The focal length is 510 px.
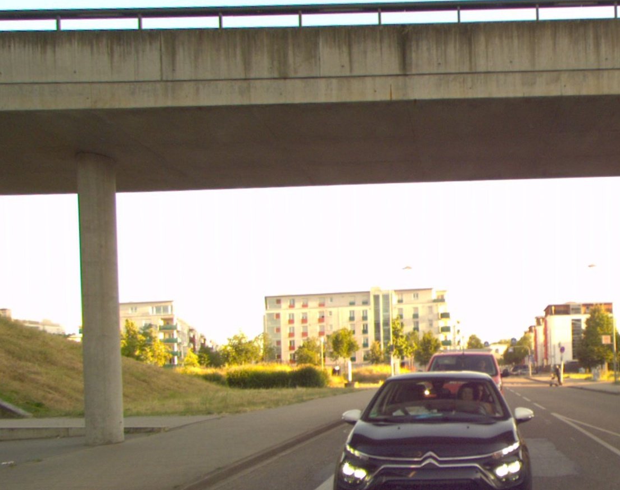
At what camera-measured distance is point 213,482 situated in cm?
723

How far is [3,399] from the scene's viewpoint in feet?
60.0

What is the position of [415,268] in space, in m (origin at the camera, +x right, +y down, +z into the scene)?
(7.54, 1.39, 37.31)

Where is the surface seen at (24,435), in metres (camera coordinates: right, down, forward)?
(-6.04, 4.34, 13.29)

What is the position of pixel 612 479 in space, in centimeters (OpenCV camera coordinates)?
(401, 307, 573)

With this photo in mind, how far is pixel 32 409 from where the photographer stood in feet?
60.2

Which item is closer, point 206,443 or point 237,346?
point 206,443

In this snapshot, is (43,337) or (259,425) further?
(43,337)

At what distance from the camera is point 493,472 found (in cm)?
350

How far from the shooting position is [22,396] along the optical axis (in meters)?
19.1

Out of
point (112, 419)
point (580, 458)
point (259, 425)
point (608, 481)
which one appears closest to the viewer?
point (608, 481)

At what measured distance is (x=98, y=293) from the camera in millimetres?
11472

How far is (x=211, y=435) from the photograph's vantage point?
40.2 ft

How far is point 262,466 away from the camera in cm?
848

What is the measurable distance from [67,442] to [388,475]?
11116 mm

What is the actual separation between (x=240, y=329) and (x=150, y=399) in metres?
52.6

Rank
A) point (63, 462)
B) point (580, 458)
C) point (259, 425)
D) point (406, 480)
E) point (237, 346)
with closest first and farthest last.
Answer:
point (406, 480), point (580, 458), point (63, 462), point (259, 425), point (237, 346)

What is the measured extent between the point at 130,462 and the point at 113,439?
5.68 feet

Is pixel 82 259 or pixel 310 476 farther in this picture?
pixel 82 259

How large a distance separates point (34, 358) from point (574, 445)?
72.6ft

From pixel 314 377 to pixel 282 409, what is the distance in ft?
57.0

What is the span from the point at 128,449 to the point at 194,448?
1318 mm

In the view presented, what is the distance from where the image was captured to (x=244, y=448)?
1016 centimetres
